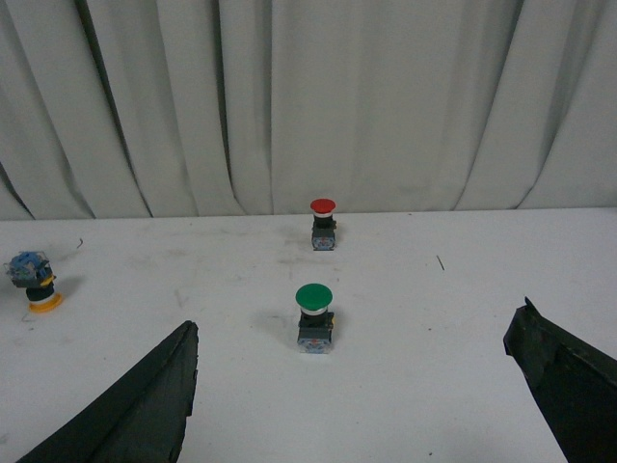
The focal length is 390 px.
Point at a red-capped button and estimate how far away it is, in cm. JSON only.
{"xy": [322, 206], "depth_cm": 57.4}
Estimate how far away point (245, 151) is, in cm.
62.6
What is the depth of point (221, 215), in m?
0.709
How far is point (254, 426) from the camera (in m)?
0.355
